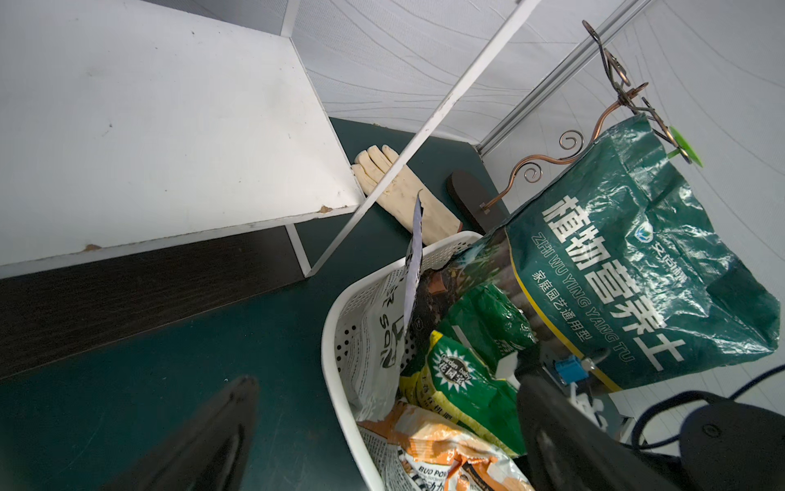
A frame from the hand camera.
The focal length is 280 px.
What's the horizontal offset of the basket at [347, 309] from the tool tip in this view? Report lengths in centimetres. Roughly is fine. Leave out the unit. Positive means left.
+4
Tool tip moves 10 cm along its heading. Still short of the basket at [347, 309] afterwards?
yes
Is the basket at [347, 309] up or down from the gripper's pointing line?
down
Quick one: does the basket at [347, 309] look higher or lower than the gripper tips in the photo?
higher
